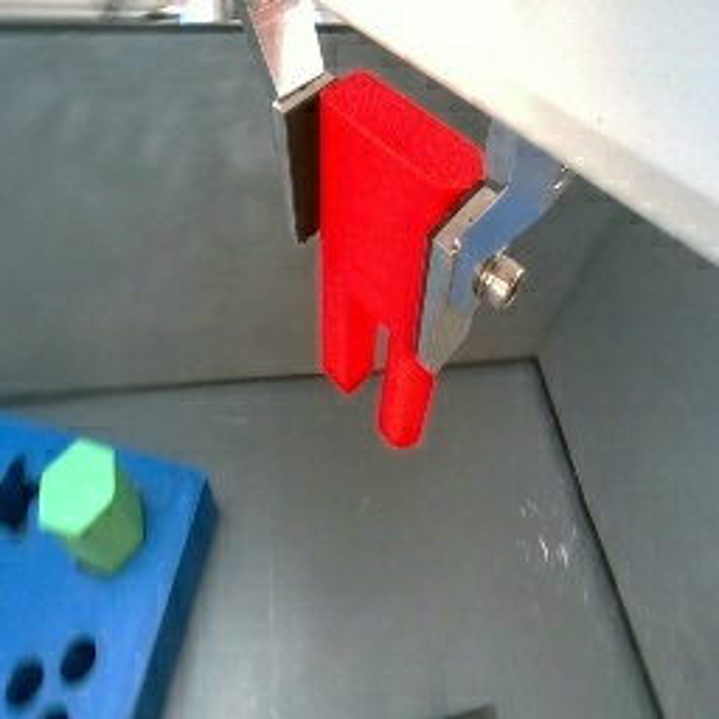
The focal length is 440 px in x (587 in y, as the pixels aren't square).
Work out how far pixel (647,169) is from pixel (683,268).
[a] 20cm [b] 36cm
[b] 36cm
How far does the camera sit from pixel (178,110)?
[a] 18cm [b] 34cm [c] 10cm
[b] 34cm
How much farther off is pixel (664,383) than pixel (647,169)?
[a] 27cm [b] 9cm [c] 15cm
[a] 27cm
